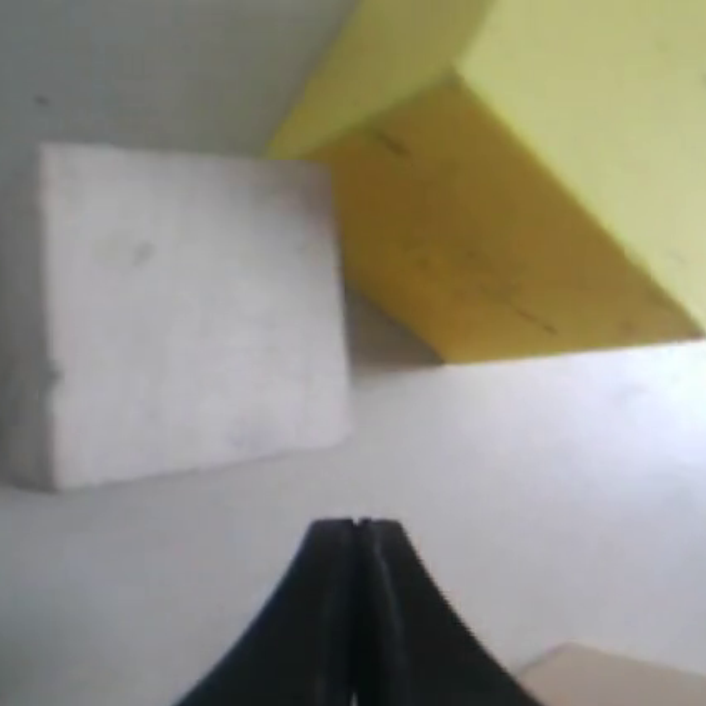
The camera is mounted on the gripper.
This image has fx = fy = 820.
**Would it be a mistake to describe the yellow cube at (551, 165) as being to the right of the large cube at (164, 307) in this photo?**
no

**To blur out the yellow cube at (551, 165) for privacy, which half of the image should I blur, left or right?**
right

